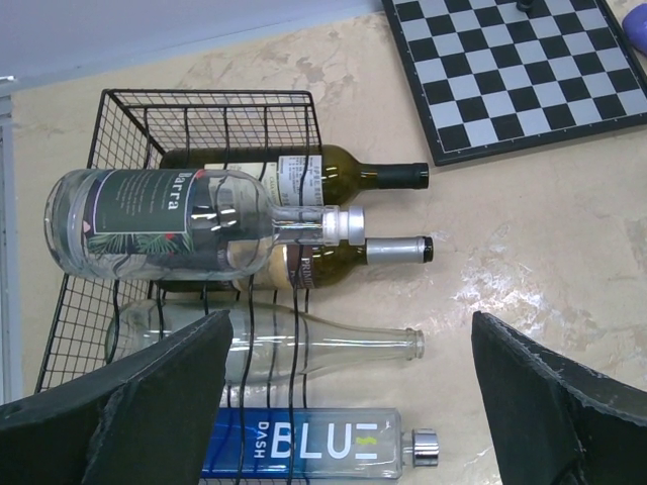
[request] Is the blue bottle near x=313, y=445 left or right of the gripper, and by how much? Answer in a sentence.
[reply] Centering the tool tip on the blue bottle near x=313, y=445 calls for a sideways translation of 4.5 centimetres to the left.
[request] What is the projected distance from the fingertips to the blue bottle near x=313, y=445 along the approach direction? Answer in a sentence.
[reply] The approach depth from the fingertips to the blue bottle near x=313, y=445 is about 4.2 centimetres.
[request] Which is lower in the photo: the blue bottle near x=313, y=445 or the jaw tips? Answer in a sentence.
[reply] The blue bottle near x=313, y=445 is lower in the photo.
